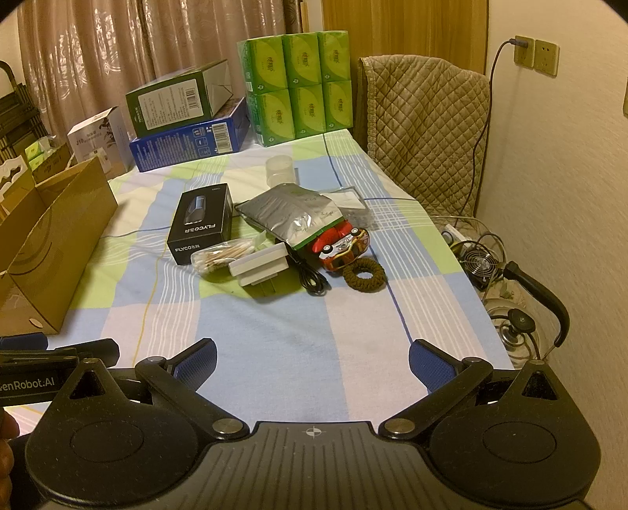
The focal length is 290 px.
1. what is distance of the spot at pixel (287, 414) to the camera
0.231 metres
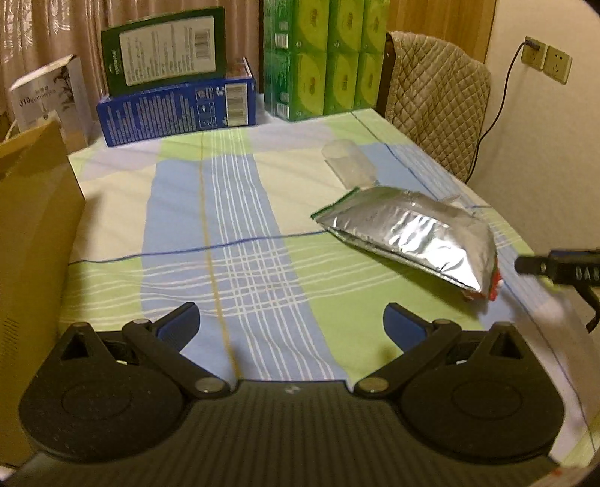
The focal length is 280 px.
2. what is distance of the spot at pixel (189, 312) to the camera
0.127 metres
